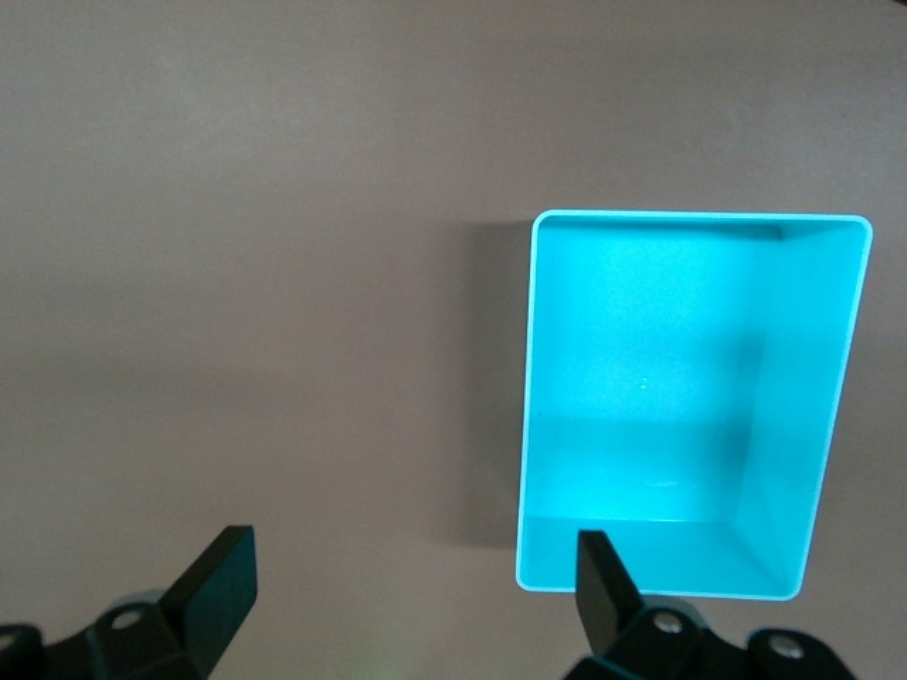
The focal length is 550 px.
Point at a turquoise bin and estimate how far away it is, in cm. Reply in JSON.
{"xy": [688, 347], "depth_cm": 50.8}
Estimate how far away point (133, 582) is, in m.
0.610
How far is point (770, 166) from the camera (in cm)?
47.5
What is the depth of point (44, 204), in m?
0.514
